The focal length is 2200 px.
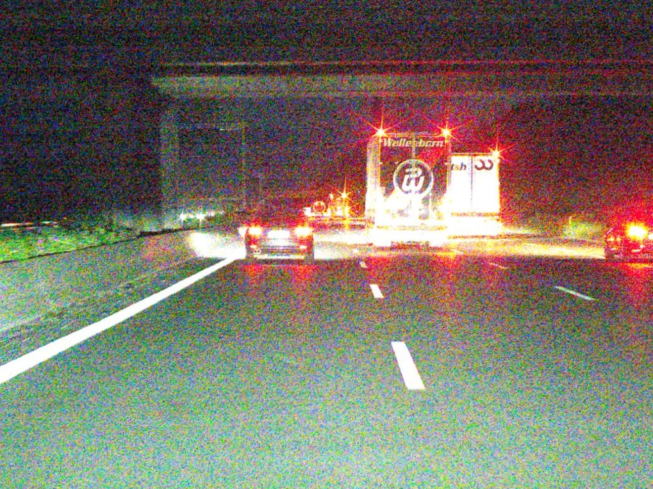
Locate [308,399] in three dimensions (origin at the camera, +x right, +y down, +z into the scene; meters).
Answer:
(-0.14, 1.23, 17.55)

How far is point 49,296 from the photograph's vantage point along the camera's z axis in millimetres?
29964

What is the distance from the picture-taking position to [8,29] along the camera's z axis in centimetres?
5051

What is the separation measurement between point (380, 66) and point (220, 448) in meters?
44.4

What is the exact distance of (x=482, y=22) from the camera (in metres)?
47.8

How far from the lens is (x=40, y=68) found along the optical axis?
190 feet

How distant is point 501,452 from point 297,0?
34.8m

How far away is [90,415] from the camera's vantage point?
1621 cm

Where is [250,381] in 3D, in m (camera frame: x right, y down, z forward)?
(-0.67, 1.20, 19.36)

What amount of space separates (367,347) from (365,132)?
4930 cm

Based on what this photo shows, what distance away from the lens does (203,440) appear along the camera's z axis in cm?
1456

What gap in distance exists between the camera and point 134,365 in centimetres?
2108

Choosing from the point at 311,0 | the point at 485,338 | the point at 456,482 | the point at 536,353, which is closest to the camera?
the point at 456,482

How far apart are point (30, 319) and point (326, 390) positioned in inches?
384

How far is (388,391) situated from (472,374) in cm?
186

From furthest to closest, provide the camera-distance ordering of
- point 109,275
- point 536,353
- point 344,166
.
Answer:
point 344,166 > point 109,275 > point 536,353

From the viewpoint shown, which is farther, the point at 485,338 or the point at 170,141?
the point at 170,141

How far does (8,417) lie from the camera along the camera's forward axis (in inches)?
634

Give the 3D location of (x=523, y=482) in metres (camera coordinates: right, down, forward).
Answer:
(1.10, 1.33, 12.32)

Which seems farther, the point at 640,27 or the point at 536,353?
the point at 640,27

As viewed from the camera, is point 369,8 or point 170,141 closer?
point 369,8

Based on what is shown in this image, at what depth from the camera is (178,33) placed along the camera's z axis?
1989 inches

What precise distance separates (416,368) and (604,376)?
72.0 inches
